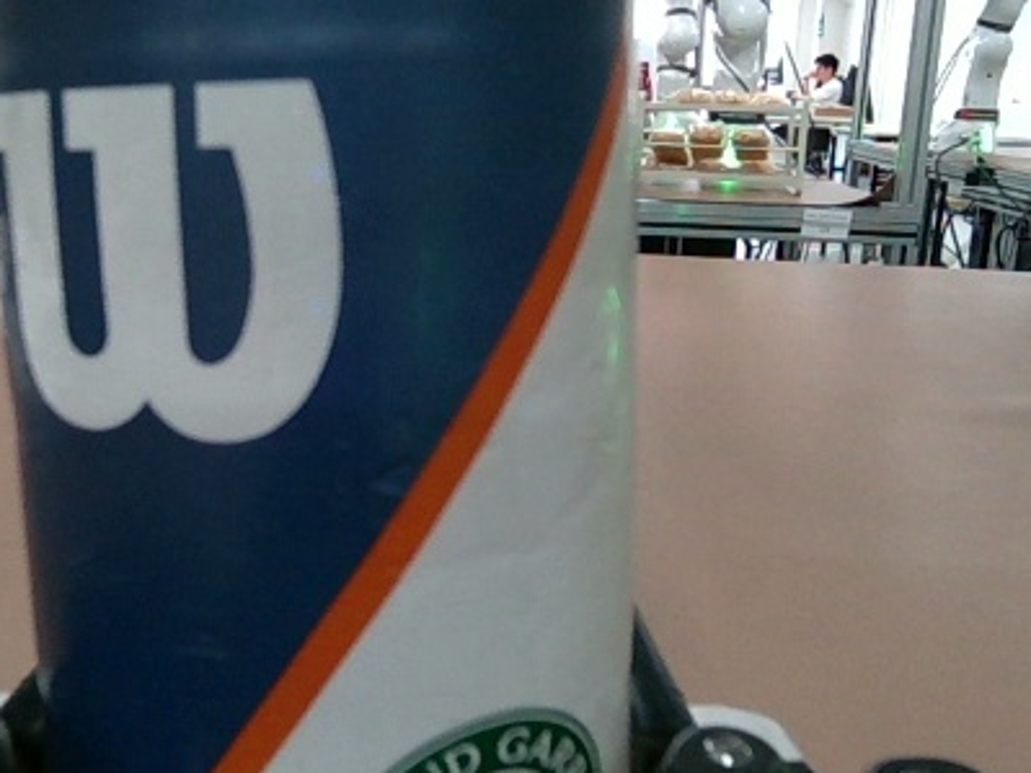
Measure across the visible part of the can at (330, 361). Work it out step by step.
Actual size: about 5.9 cm
Endpoints: (11, 361), (629, 361)
Size in pixels = 629 - 11 = 618 px
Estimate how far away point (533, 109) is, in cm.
8.6
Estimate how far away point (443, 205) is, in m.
0.083
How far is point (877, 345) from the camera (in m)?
0.774
